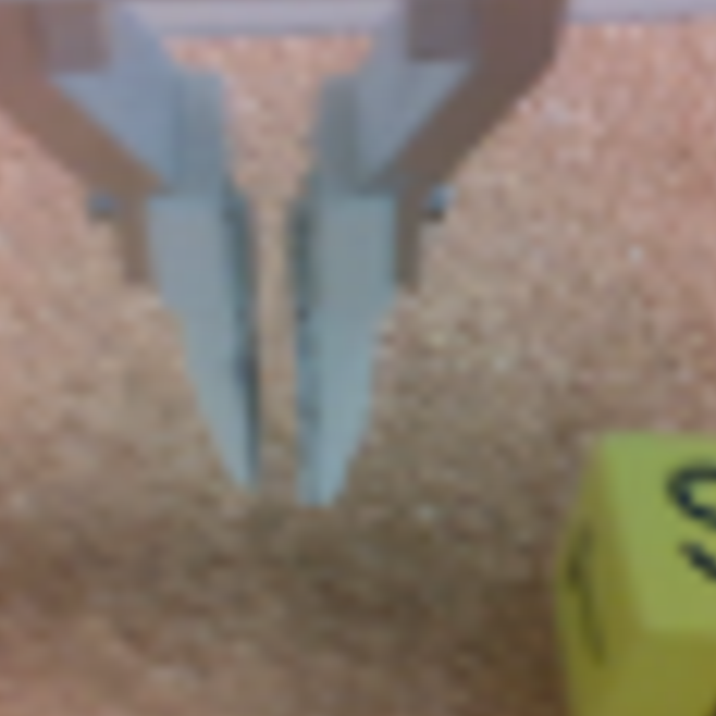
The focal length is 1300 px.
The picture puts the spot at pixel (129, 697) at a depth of 18.7 cm.
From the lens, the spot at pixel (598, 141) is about 29.5 cm away.
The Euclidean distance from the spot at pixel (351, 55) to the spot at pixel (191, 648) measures 16.1 cm.
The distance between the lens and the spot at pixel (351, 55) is 30.5 cm.
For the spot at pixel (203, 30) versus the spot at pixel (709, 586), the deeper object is the spot at pixel (203, 30).
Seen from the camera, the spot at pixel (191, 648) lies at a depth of 19.4 cm.
